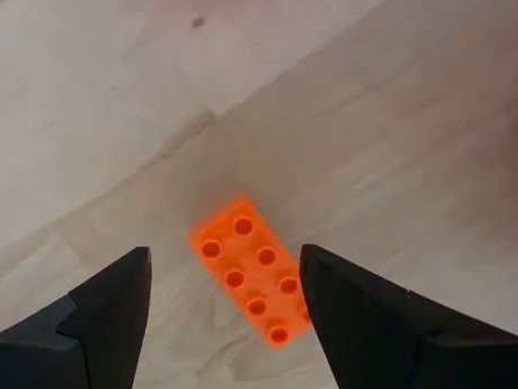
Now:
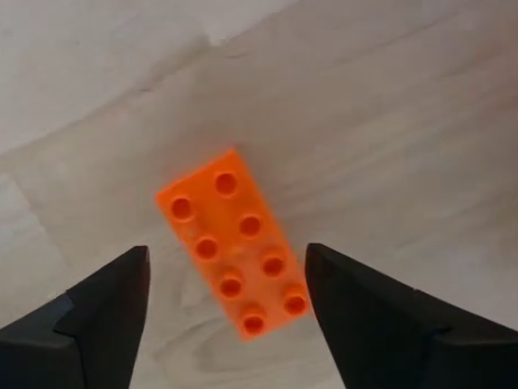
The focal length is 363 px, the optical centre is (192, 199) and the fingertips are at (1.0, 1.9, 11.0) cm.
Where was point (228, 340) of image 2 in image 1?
[258, 351]
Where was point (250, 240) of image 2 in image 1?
[268, 268]
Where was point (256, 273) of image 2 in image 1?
[275, 293]
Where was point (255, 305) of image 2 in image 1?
[278, 319]
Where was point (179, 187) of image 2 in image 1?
[206, 231]
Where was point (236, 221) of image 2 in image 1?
[255, 255]
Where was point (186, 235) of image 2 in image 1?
[216, 269]
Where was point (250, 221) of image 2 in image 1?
[266, 253]
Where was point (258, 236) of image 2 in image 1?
[274, 264]
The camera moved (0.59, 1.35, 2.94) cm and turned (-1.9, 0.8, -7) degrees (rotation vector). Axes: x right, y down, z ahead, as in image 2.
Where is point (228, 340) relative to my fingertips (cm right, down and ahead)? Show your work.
Same point in image 1: (258, 351)
Lens distortion: small
Without the rotation = (258, 351) rotated by (1.9, -0.8, 7) degrees = (234, 343)
Disparity in x = 234 − 228 = 6 px, too small to triangulate
Estimated depth ≈ 15.4 cm
Right of the camera = (x − centre x) × depth ÷ focal length = (228 − 192) × 15.4 ÷ 363 = 1.5 cm
Down from the camera = (y − centre y) × depth ÷ focal length = (340 − 199) × 15.4 ÷ 363 = 6.0 cm
From the fingertips = (right, down, depth) − fingertips = (1.5, 6.0, 15.4) − (1.0, 1.9, 11.0) = (0.5, 4.1, 4.4) cm
Is that point where the fingertips would close? no
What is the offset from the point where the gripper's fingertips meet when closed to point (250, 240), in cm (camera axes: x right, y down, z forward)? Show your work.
Same point in image 1: (268, 268)
Lens distortion: small
Without the rotation = (268, 268) rotated by (1.9, -0.8, 7) degrees = (254, 264)
Disparity in y = 264 − 240 = 24 px
Pixels from centre = 264 − 199 = 65 px
Depth = (focal length × move down − pixels from centre × move ahead) ÷ disparity = (363 × 1.35 − 65 × 2.94) ÷ 24 = (490.05 − 191.1) ÷ 24 = 298.95 ÷ 24 = 12.5 cm
Right of the camera = (x − centre x) × depth ÷ focal length = (250 − 192) × 12.5 ÷ 363 = 2.0 cm
Down from the camera = (y − centre y) × depth ÷ focal length = (240 − 199) × 12.5 ÷ 363 = 1.4 cm
From the fingertips = (right, down, depth) − fingertips = (2.0, 1.4, 12.5) − (1.0, 1.9, 11.0) = (1.0, -0.5, 1.5) cm
Is that point where the fingertips would close? no
